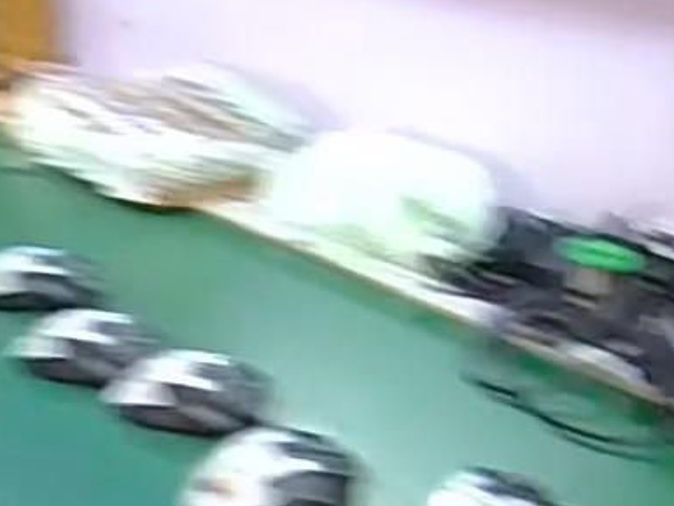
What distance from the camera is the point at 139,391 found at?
0.81m

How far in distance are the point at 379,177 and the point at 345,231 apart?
8.4cm

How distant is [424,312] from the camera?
1.02m

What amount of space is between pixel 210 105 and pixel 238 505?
82.7 centimetres

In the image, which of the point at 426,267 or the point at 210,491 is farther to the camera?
the point at 426,267

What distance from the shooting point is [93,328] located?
0.90 metres

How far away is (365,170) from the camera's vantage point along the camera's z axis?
1.23 m

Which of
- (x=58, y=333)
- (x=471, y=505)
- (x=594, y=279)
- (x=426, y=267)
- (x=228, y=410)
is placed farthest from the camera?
(x=426, y=267)

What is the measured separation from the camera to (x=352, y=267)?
113.0cm

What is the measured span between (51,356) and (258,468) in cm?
24.5

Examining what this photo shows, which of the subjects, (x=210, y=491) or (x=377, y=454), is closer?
(x=210, y=491)

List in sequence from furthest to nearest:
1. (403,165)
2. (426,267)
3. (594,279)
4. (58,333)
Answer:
1. (403,165)
2. (426,267)
3. (594,279)
4. (58,333)

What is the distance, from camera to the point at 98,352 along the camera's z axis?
865 mm

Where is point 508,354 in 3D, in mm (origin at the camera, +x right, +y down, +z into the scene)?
(152, 90, 918)

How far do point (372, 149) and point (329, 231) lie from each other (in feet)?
0.46

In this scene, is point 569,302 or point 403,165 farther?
point 403,165

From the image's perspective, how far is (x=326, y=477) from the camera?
707 mm

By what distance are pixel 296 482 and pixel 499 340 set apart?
1.034 feet

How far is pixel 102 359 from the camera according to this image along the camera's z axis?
2.813 ft

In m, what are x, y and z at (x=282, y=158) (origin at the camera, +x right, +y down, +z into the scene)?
(-0.063, -0.112, 1.274)

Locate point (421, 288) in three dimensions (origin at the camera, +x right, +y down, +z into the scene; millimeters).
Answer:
(86, 36, 1071)

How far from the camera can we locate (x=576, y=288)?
98.6 cm

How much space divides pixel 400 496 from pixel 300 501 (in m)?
0.07
